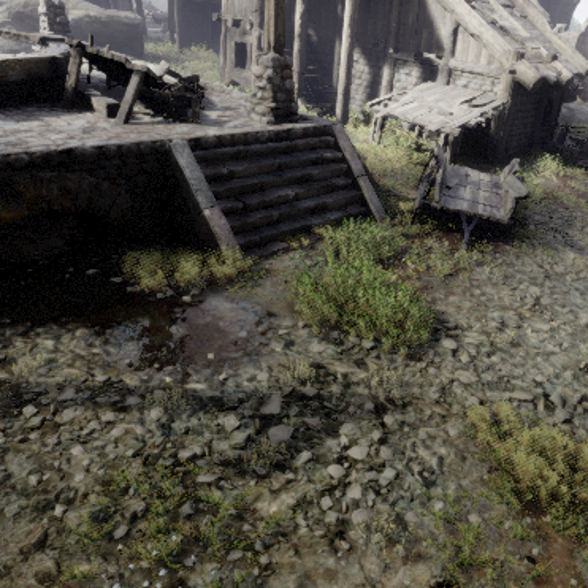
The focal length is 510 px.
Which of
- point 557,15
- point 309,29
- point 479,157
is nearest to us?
point 479,157

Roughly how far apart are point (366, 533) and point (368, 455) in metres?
0.88

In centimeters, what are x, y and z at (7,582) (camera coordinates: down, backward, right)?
(208, -392, -200)

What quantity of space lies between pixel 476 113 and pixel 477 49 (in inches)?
109

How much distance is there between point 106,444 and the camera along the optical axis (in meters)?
5.07

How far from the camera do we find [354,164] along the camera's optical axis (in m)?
10.7

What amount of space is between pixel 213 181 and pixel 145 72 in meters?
2.59

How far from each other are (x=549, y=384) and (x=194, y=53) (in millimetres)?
31383

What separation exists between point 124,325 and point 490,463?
472 centimetres

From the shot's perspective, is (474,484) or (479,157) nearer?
(474,484)

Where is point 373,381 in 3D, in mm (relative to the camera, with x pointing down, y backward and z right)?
(1052, -5944, 977)

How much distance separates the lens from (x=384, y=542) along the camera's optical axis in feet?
13.3

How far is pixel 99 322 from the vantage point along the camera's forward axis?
687 cm

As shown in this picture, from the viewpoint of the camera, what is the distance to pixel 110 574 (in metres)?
3.94

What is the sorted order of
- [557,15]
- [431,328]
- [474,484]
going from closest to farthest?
[474,484] < [431,328] < [557,15]

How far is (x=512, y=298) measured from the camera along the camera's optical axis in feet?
26.1

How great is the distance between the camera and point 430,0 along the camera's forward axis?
16.6 metres

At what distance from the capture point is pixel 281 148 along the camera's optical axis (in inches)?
390

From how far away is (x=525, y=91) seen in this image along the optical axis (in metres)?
16.0

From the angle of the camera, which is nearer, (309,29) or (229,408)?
(229,408)

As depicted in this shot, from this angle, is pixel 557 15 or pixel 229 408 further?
pixel 557 15

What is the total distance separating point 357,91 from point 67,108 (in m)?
12.5

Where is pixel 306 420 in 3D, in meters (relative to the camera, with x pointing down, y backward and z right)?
(1.35, -5.34, 0.17)
